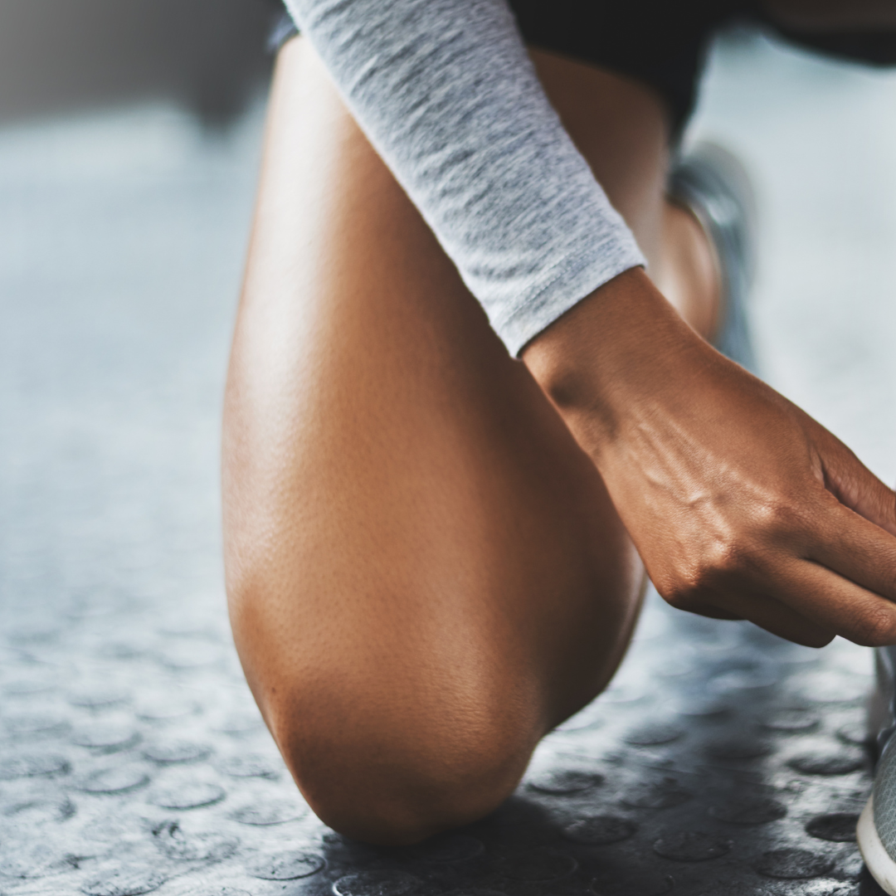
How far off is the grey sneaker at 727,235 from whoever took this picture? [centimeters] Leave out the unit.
97.9
